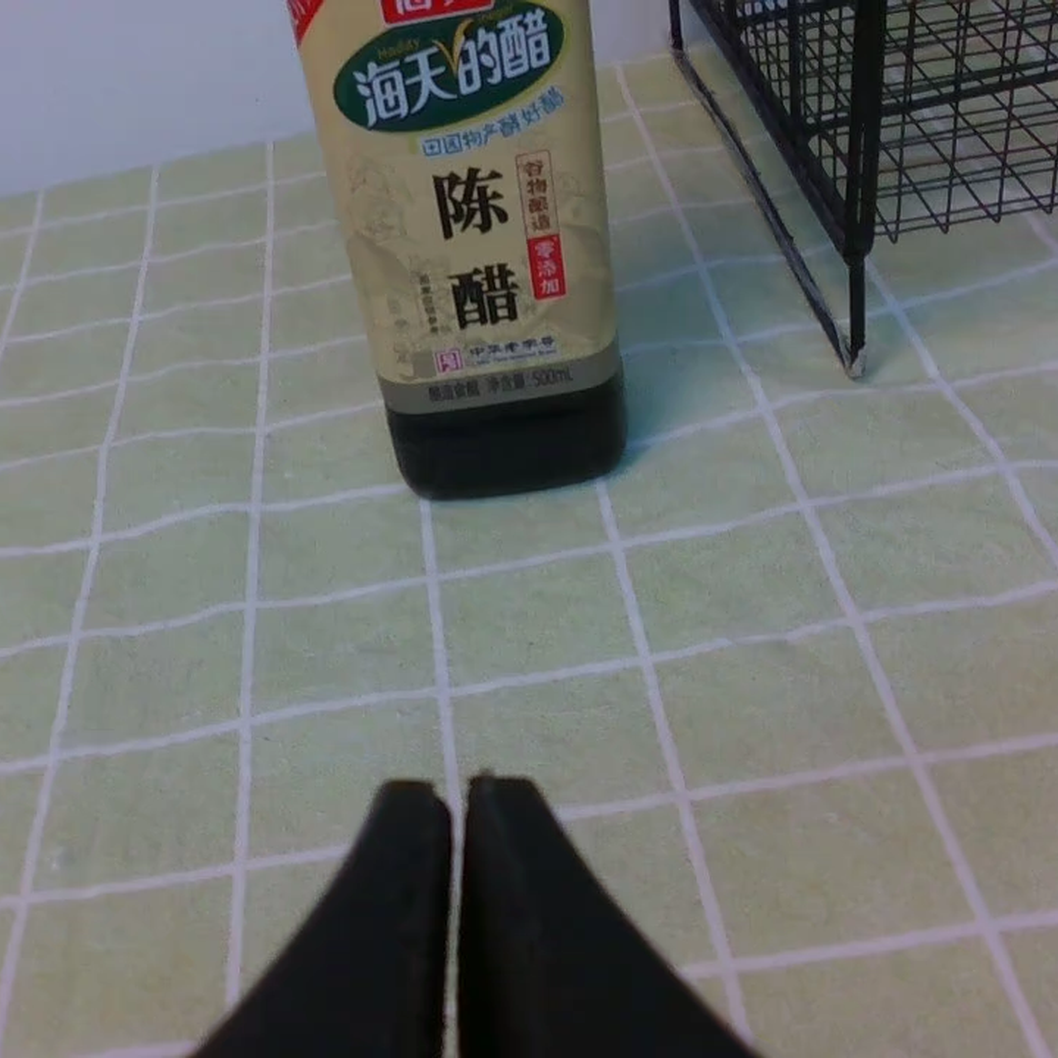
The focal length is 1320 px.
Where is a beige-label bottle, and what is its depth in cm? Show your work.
Location: (470, 249)
Opposite edges: (346, 251), (606, 228)
Size in pixels = sqrt((606 - 346)^2 + (251 - 228)^2) = 261 px
Actual size ≈ 6.5 cm
Depth = focal length * actual size / size in pixels = 1320 * 6.5 / 261 = 32.9 cm
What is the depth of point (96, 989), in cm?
27.2
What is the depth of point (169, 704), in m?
0.330
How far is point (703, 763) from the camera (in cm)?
29.0
